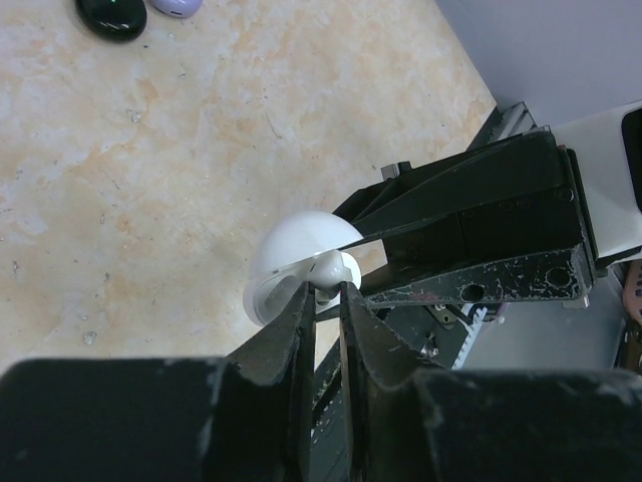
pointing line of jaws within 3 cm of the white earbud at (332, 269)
Yes.
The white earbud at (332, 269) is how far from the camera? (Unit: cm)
14.3
